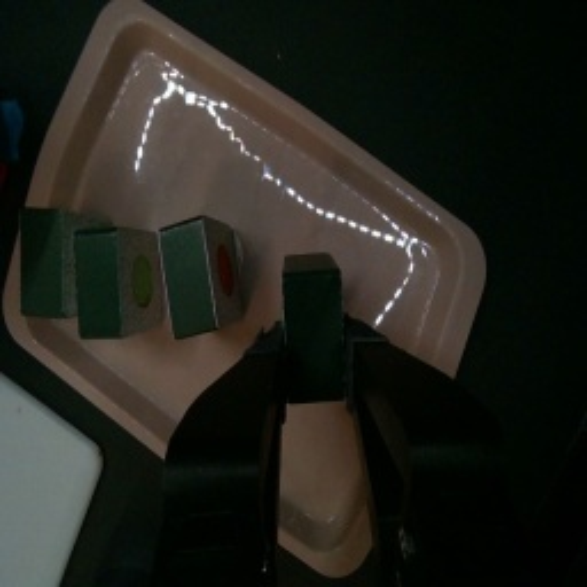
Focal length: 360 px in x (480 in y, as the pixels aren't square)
[request] Kindly provide the distance between the pink tray at [345, 163] and the spot at pixel [361, 432]. I need it in millimetres. A rough figure will do.
[reply] About 101 mm
[request] Could you tell me how far apart the spot at pixel [232, 324] and the spot at pixel [37, 157] really are? I need it in millimetres. A rough figure will do.
[reply] About 129 mm
[request] Give me the range from the camera to the pink tray at [345, 163]. I need it in millimetres. A rough figure will do.
[reply] About 176 mm
[request] Is the spot at pixel [177, 106] less than 100 mm away from where the picture was taken? (Y/N)
[reply] N
[request] Quick one: the spot at pixel [361, 432] or the spot at pixel [377, 175], which is farther out from the camera?
[reply] The spot at pixel [377, 175]
